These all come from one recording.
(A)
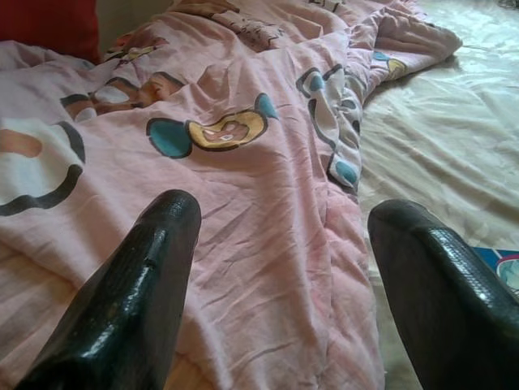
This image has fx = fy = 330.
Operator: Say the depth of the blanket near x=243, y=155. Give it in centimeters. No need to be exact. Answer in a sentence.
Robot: By my estimate, the blanket near x=243, y=155 is 29 cm from the camera.
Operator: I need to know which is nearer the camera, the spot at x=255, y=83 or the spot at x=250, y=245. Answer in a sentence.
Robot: Between the spot at x=255, y=83 and the spot at x=250, y=245, the one more in the foreground is the spot at x=250, y=245.
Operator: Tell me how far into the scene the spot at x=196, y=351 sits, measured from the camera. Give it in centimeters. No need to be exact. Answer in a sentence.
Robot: The camera is separated from the spot at x=196, y=351 by 19 cm.
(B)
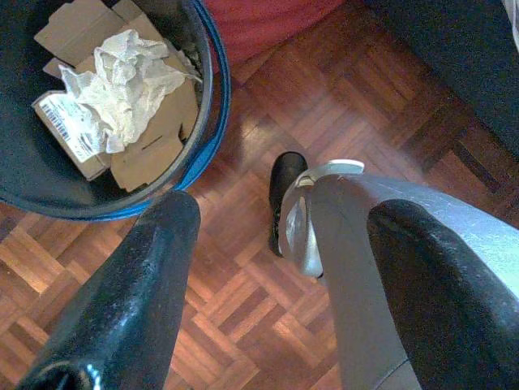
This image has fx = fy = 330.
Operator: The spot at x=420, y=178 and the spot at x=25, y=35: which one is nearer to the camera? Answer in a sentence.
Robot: Between the spot at x=420, y=178 and the spot at x=25, y=35, the one closer to the camera is the spot at x=25, y=35.
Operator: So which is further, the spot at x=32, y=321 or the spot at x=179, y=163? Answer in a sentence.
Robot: Between the spot at x=32, y=321 and the spot at x=179, y=163, the one lying at greater depth is the spot at x=32, y=321.
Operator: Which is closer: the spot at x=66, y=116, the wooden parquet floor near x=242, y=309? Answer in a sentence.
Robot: Weighing the spot at x=66, y=116 against the wooden parquet floor near x=242, y=309 for camera distance, the nearer is the spot at x=66, y=116.
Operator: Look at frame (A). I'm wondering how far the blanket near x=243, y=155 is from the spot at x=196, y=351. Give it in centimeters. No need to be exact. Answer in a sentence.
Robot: Between the spot at x=196, y=351 and the blanket near x=243, y=155, the distance is 16 cm.
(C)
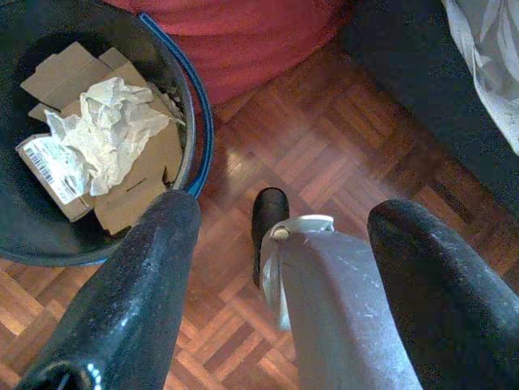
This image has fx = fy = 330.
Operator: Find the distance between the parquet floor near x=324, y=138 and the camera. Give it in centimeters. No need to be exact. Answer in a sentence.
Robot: The parquet floor near x=324, y=138 lies at roughly 63 cm from the camera.
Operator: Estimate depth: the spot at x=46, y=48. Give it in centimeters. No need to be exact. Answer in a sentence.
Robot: From where the picture was taken, the spot at x=46, y=48 is about 41 cm away.
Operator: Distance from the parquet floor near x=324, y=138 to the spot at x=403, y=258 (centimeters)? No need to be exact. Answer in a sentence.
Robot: The spot at x=403, y=258 and the parquet floor near x=324, y=138 sit about 57 cm from each other.
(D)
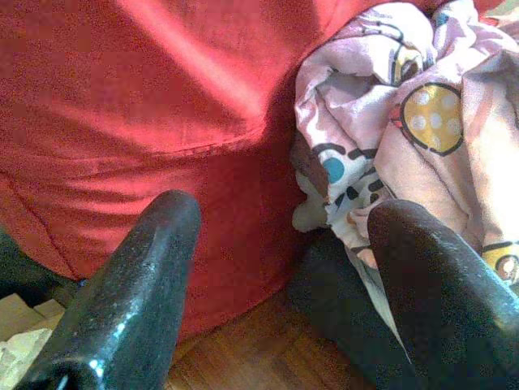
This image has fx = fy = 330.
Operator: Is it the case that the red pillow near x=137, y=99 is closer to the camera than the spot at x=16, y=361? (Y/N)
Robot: Y.
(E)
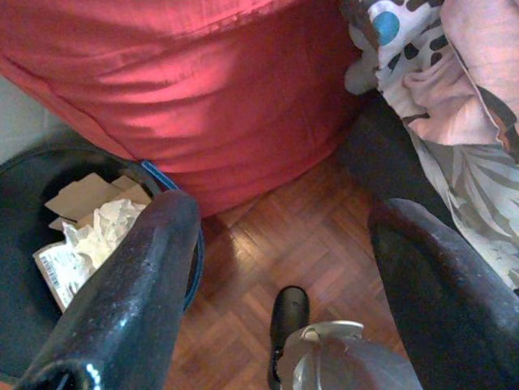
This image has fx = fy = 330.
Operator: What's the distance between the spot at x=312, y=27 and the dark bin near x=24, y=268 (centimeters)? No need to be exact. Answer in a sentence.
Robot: The 3D distance between the spot at x=312, y=27 and the dark bin near x=24, y=268 comes to 55 cm.
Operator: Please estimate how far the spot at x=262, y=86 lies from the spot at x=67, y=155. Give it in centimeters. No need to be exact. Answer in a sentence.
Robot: The distance separating the spot at x=262, y=86 and the spot at x=67, y=155 is roughly 28 cm.
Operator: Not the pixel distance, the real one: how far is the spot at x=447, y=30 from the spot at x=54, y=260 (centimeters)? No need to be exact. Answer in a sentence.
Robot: The Euclidean distance from the spot at x=447, y=30 to the spot at x=54, y=260 measures 58 cm.
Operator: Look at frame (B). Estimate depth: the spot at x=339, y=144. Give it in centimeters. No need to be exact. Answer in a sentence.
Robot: The distance between the lens and the spot at x=339, y=144 is 61 cm.
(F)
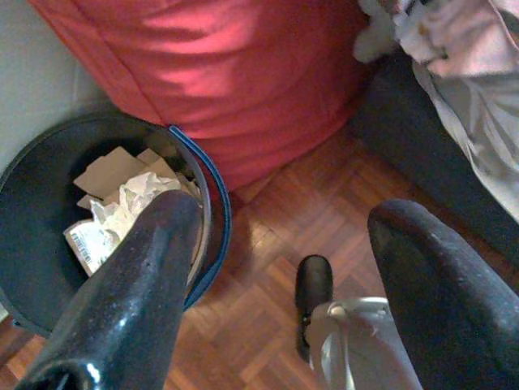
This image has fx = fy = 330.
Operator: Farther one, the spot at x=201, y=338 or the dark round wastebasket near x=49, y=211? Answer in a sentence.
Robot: From the camera's viewpoint, the farther of the spot at x=201, y=338 and the dark round wastebasket near x=49, y=211 is the spot at x=201, y=338.
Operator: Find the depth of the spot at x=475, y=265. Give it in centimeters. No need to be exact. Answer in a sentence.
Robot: The image puts the spot at x=475, y=265 at a depth of 6 cm.
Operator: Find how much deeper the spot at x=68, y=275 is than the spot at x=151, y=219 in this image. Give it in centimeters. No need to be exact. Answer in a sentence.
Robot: Seen from the camera, the spot at x=68, y=275 lies further off than the spot at x=151, y=219 by about 44 cm.
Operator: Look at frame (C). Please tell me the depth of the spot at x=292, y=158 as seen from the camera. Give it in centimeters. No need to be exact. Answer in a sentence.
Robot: Looking through the camera, the spot at x=292, y=158 is about 63 cm away.
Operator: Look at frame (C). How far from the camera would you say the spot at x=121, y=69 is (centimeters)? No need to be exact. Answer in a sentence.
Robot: The spot at x=121, y=69 is at a depth of 45 cm.
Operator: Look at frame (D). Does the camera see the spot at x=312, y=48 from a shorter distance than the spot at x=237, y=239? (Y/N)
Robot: Y.
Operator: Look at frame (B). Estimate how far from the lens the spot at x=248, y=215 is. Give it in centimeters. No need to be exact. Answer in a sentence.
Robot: Seen from the camera, the spot at x=248, y=215 lies at a depth of 62 cm.
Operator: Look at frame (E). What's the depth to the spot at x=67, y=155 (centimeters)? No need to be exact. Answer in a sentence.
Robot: From the lens, the spot at x=67, y=155 is about 45 cm away.
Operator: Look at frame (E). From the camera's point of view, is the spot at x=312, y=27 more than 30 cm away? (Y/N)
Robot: Y.
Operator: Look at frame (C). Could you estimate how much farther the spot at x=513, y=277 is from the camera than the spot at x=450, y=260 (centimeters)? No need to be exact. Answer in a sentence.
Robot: The front-to-back separation from the spot at x=450, y=260 back to the spot at x=513, y=277 is 58 cm.
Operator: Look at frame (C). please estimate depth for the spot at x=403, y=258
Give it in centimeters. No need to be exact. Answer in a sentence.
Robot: The distance from the camera to the spot at x=403, y=258 is 8 cm.
